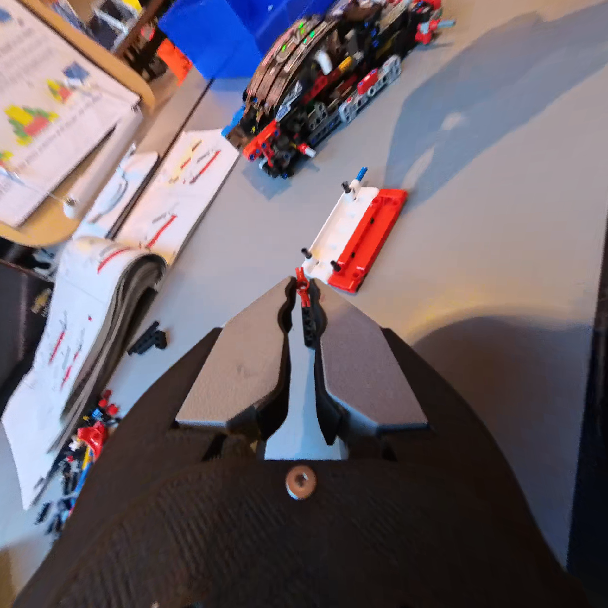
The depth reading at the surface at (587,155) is 15.2 cm.
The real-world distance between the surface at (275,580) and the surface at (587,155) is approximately 24.5 cm.
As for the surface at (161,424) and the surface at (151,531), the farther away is the surface at (161,424).
